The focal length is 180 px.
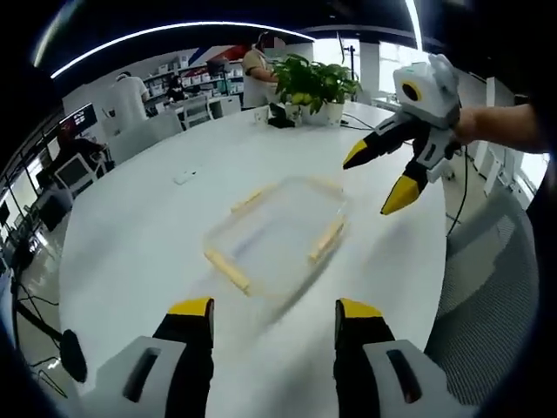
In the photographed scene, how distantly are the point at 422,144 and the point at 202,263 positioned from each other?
34.8cm

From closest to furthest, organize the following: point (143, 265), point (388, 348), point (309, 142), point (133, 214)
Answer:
point (388, 348), point (143, 265), point (133, 214), point (309, 142)

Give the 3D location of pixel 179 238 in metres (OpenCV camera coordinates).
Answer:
(-0.165, 0.039, 0.286)

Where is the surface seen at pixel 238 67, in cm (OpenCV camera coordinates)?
(-112.6, -444.1, 414.3)

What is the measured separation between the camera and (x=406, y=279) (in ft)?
0.664

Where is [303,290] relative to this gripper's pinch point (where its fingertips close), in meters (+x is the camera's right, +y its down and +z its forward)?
(0.037, 0.042, 0.088)

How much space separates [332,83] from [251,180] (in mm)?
544

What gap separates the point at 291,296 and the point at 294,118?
783 millimetres

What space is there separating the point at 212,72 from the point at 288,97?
425.8 cm

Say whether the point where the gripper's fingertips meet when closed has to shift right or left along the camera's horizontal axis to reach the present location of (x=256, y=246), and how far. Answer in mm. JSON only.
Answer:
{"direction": "left", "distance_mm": 26}

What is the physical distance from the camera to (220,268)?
16.4 centimetres

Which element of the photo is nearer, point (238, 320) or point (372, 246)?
point (238, 320)

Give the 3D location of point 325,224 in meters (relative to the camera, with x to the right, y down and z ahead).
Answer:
(0.081, 0.014, 0.294)

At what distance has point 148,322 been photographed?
17.2cm

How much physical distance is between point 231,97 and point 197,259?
3.576 meters

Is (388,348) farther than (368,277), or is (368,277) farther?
(368,277)

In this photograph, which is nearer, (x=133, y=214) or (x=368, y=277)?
(x=368, y=277)

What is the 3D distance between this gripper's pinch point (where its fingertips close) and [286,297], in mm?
96

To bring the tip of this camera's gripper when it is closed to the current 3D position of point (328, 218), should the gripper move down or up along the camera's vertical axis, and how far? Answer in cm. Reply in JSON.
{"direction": "up", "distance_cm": 4.6}

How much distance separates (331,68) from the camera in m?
0.532

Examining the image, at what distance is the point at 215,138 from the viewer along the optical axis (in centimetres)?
67.4

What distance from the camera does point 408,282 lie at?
0.198m

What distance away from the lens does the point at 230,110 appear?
2.988 metres

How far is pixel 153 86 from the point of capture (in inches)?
140.89

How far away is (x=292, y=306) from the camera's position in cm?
19.8

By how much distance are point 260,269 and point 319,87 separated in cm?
70.8

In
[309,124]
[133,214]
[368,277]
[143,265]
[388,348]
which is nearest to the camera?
[388,348]
